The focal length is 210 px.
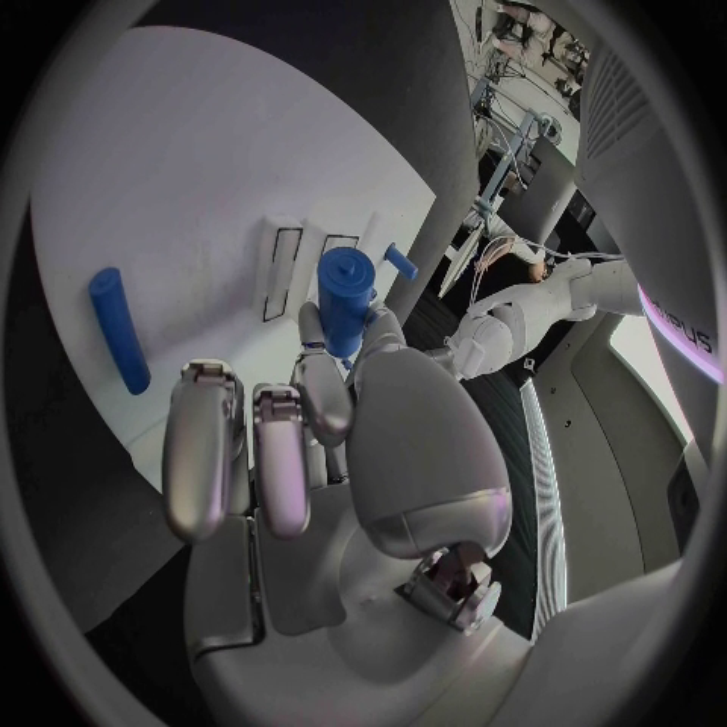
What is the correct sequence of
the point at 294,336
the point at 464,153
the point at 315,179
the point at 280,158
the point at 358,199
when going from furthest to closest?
the point at 464,153
the point at 294,336
the point at 358,199
the point at 315,179
the point at 280,158

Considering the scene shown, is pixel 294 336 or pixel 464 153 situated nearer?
pixel 294 336

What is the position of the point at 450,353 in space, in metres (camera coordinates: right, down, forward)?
(0.168, -0.012, 0.348)

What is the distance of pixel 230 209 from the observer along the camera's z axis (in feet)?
0.252

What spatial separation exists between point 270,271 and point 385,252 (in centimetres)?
16.7

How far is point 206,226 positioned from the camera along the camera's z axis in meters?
0.071

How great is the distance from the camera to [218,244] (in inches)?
3.24

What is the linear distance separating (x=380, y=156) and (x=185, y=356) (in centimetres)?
18.3

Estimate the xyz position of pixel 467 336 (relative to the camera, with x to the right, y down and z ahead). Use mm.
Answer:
(196, -36, 335)

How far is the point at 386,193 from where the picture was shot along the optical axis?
0.170 m

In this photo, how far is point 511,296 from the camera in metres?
0.309

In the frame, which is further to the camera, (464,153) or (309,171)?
(464,153)

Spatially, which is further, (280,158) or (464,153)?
(464,153)

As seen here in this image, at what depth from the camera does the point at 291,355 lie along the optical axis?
0.211m

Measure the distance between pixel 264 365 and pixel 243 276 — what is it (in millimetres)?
87

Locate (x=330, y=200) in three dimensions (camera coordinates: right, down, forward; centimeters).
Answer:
(-1.9, -9.2, 12.7)

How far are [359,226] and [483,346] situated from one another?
0.880ft

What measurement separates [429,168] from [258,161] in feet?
0.739

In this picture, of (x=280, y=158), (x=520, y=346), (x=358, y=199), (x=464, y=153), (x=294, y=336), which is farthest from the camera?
(x=520, y=346)

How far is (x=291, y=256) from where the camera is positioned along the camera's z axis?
0.379ft

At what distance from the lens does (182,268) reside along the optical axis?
71 mm

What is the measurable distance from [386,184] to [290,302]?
12.6cm

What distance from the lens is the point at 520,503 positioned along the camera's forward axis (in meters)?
1.200
